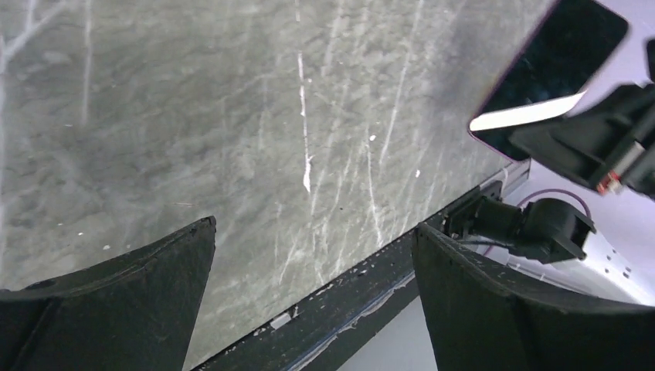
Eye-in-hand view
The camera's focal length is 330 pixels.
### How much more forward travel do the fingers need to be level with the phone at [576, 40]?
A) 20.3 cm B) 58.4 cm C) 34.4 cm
A) 20.3 cm

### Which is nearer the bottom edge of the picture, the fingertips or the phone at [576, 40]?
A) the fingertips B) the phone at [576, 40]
A) the fingertips

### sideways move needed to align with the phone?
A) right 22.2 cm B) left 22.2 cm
A) right 22.2 cm

